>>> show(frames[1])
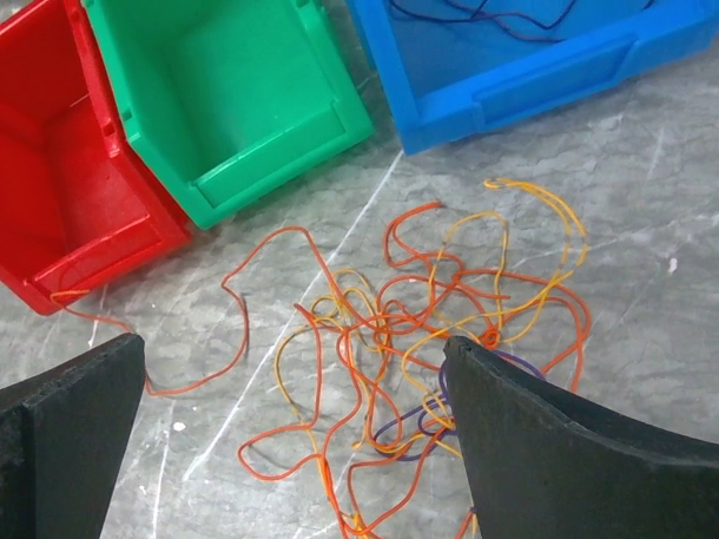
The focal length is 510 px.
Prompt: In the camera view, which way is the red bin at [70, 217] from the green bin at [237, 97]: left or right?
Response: Left.

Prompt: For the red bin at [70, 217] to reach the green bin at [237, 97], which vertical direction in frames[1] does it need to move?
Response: Up.

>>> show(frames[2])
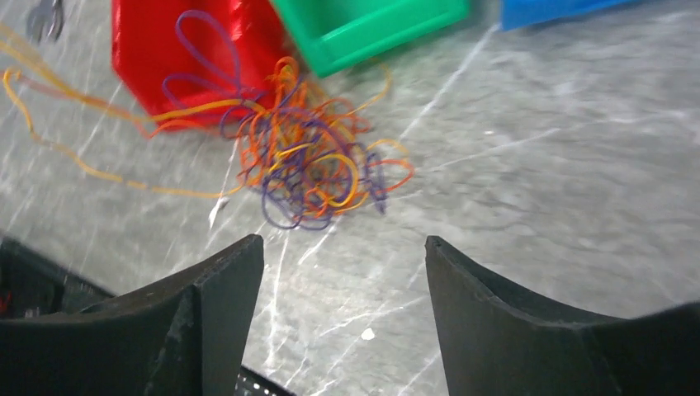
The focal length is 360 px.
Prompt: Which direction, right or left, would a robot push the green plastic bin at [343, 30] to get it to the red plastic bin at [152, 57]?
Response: Left.

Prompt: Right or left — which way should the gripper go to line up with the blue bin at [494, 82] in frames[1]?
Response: Right.

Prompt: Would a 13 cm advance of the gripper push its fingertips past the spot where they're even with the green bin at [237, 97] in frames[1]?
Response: No.

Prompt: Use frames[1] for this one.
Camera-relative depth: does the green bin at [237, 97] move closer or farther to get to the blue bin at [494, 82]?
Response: Closer.

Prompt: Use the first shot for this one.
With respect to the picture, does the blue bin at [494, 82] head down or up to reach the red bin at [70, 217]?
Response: Down.

